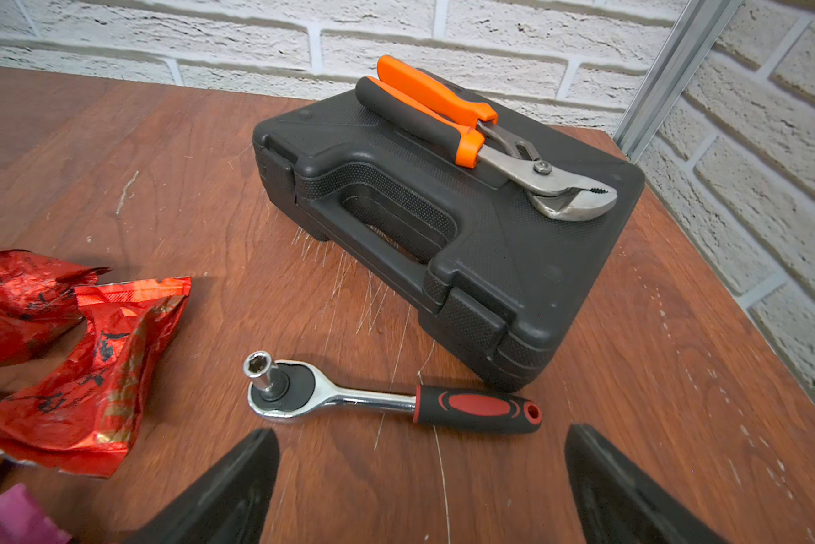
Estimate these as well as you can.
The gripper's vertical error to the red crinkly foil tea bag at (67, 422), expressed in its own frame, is 2.4 centimeters down.
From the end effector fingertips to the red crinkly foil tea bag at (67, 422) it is 15.6 centimeters.
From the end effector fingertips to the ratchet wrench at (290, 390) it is 8.4 centimeters.
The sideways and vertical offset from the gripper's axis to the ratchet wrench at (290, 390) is 6.6 centimeters left and 2.6 centimeters down.
